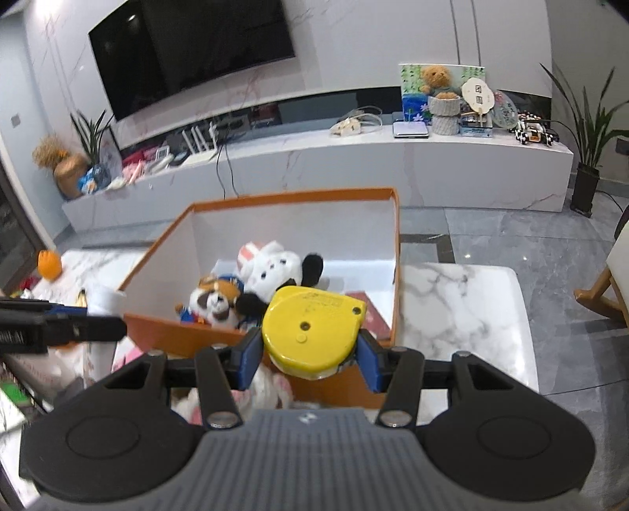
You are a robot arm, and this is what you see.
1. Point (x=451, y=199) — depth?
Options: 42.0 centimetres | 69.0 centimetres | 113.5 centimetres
113.5 centimetres
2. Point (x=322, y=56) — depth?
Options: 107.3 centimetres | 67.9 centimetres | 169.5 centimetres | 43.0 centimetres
107.3 centimetres
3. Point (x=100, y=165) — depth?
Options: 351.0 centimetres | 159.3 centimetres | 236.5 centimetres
159.3 centimetres
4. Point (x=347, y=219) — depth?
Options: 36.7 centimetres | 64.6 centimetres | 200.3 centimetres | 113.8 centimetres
36.7 centimetres
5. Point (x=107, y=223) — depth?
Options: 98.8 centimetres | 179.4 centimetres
179.4 centimetres
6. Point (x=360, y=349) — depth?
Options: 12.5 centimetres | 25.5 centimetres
12.5 centimetres
